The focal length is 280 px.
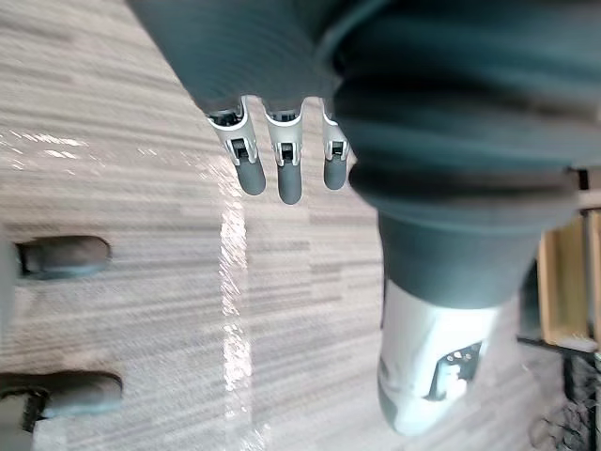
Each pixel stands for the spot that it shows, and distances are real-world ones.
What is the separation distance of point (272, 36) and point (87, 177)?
553 mm

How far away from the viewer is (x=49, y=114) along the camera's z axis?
450mm

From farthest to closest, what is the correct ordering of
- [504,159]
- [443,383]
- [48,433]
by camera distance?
[48,433], [443,383], [504,159]

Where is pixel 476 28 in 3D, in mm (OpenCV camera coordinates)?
(23, -28, 39)

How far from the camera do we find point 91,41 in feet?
1.573

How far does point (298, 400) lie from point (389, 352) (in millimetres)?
698

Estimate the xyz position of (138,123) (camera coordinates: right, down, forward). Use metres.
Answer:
(-0.306, -0.195, 0.512)

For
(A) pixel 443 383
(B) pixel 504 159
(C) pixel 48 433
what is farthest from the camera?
(C) pixel 48 433

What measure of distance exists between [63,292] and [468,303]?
0.598 m

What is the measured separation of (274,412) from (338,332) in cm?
23.5

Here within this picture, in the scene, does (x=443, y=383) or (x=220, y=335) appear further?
(x=220, y=335)

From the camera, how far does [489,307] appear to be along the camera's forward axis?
0.199ft

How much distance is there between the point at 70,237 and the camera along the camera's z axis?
46.1 cm

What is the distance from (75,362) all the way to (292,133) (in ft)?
1.864

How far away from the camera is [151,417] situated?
1.702 feet

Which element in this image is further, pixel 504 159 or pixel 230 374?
pixel 230 374

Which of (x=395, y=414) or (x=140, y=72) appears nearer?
(x=395, y=414)

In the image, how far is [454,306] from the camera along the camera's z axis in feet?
0.205

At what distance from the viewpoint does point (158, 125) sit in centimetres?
52.8

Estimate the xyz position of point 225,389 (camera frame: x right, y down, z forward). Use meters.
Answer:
(-0.172, 0.320, 0.586)

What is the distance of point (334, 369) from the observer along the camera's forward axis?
2.424ft

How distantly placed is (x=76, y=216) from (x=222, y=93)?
52.4cm

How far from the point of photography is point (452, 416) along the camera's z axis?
1.024 meters
